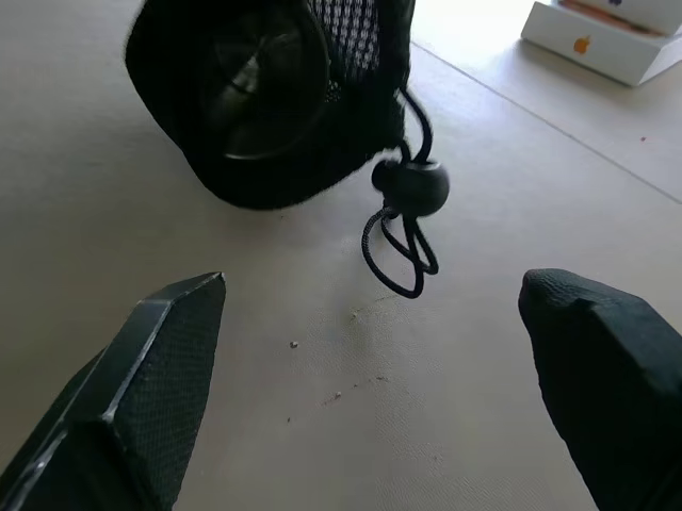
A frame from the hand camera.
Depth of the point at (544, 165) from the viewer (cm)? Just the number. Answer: 20.6
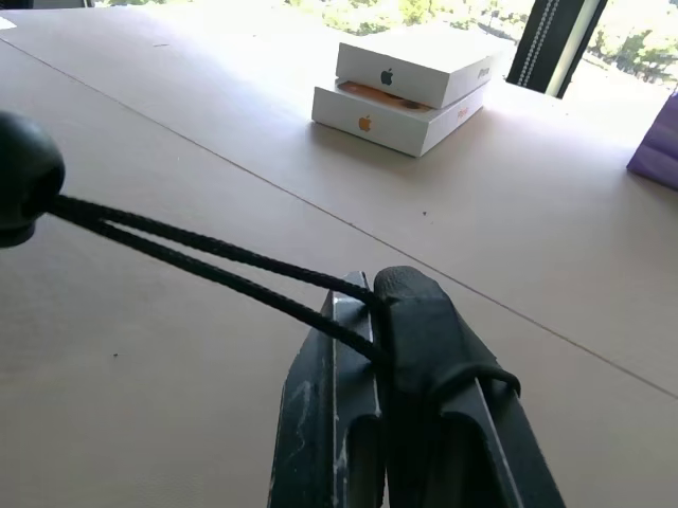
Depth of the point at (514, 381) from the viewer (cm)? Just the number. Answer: 6.4
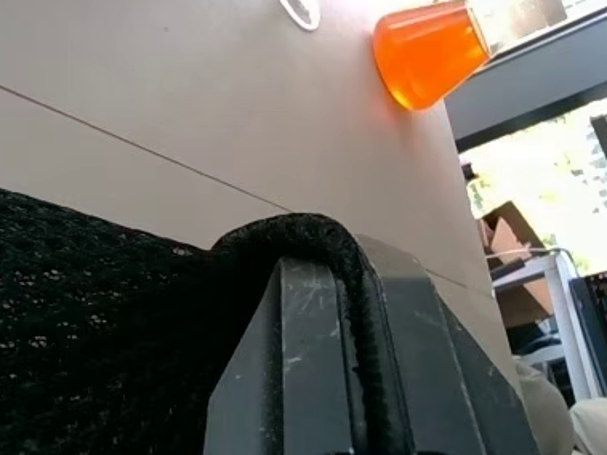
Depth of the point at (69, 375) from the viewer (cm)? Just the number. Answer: 8.6
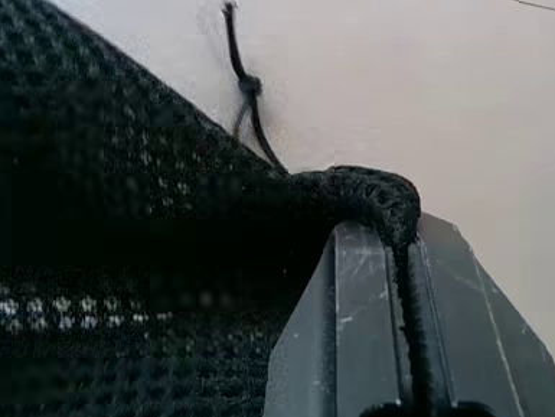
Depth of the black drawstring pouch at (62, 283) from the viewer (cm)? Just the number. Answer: 9.5
